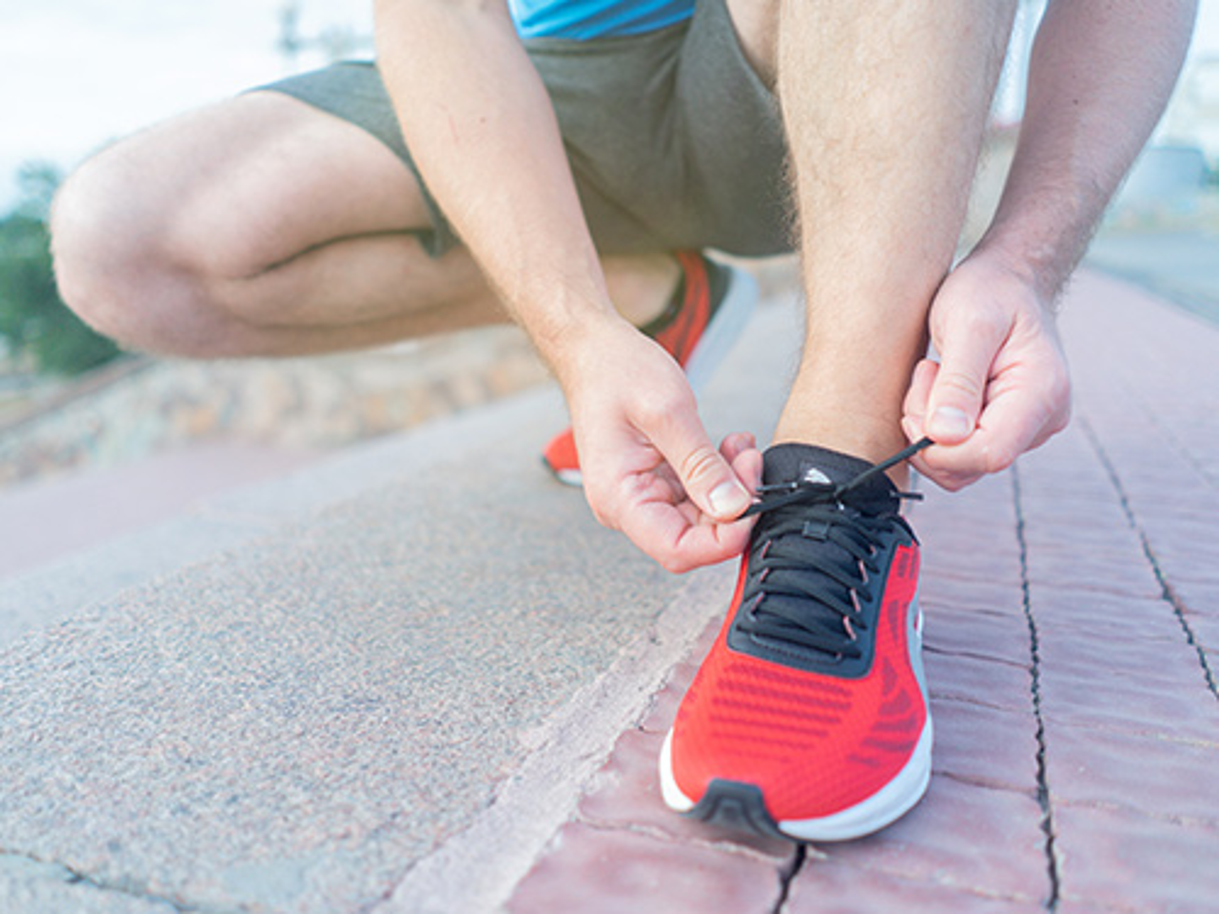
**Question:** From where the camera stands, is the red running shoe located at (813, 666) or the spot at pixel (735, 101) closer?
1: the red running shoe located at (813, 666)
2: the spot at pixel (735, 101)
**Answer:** 1

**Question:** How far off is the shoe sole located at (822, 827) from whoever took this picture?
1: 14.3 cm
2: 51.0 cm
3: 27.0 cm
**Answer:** 2

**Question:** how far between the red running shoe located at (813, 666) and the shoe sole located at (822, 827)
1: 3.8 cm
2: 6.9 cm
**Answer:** 2

